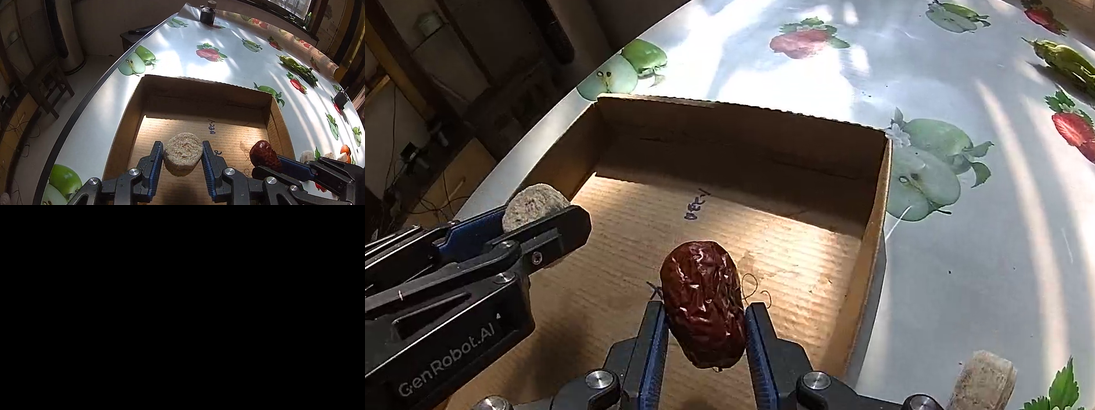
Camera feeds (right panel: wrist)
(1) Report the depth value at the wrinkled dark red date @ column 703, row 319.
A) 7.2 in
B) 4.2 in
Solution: B)
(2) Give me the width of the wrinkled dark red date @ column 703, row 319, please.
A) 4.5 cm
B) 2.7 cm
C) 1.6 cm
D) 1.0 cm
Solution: B)
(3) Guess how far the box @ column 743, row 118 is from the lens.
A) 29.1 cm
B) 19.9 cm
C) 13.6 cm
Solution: B)
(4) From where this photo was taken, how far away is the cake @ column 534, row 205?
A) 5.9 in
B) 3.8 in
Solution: A)
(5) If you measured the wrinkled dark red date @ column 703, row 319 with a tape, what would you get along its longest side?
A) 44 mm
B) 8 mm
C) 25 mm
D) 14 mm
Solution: A)
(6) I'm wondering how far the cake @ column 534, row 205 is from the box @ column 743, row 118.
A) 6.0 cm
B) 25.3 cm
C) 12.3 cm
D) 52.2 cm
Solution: C)
